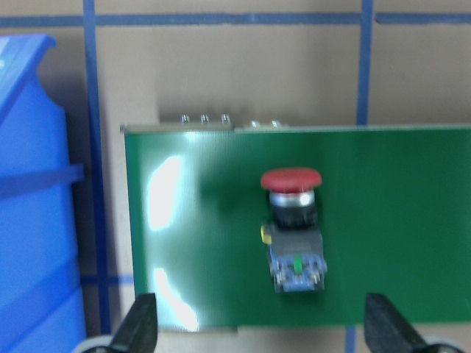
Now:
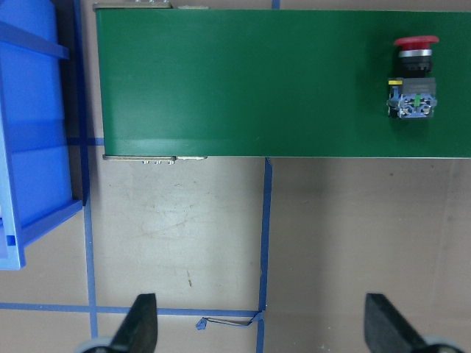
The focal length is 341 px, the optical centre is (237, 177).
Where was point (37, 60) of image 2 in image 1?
[43, 197]
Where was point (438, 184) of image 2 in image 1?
out of view
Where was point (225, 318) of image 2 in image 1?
out of view
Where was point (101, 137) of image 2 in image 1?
[127, 275]
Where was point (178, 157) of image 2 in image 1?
[240, 326]
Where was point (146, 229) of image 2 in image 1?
out of view
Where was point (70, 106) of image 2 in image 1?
[85, 235]
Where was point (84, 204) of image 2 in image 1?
out of view
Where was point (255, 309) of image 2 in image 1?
out of view
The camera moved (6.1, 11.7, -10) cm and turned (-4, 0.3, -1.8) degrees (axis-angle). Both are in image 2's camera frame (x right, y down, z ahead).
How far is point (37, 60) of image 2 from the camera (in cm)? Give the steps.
In image 1: (43, 197)
Lens distortion: small
Corrected for the turn = (43, 197) rotated by (4, -0.3, 1.8) degrees = (41, 167)
Shift in y = 167 - 60 = 107 px
Pixels from centre = 167 - 177 = -10 px
Depth = (focal length * move down - pixels from centre * move ahead) / shift = (341 * 11.7 - (-10) * (-10)) / 107 = (3989.7 - 100) / 107 = 3889.7 / 107 = 36.4 cm
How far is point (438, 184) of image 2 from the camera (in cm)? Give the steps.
In image 1: out of view, so can't triangulate
Depth by eye ~ 44.4 cm
